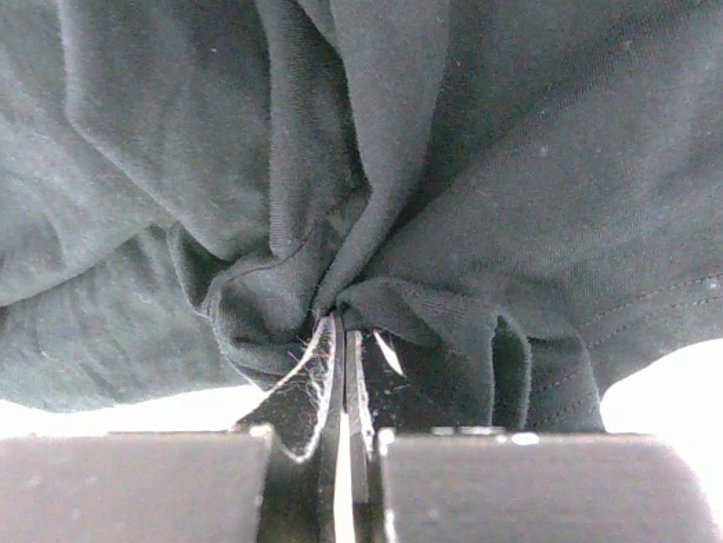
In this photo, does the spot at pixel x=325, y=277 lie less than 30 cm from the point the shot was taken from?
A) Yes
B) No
A

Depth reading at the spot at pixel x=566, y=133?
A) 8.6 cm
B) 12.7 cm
B

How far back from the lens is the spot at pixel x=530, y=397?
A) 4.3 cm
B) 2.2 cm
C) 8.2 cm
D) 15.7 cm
D

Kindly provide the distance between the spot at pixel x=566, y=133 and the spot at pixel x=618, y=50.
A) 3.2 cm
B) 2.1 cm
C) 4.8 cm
B

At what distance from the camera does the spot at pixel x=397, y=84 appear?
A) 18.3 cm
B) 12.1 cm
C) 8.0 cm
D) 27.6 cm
B

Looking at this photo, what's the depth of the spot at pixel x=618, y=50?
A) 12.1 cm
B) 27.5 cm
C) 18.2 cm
A

